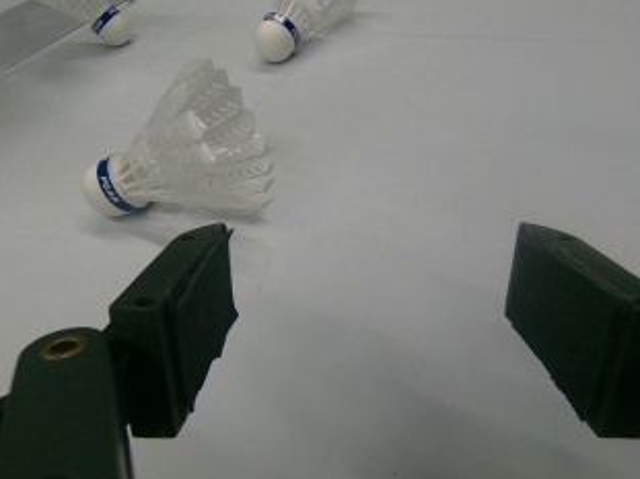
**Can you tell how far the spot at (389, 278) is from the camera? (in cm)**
15.8cm.

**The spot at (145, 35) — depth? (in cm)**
That's 36.8cm.

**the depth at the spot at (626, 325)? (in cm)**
It's roughly 6.7cm from the lens.

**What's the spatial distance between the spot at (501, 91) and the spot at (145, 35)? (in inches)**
Roughly 11.4in.

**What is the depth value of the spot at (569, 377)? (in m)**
0.080m, roughly.

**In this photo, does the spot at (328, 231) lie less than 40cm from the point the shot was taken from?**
Yep

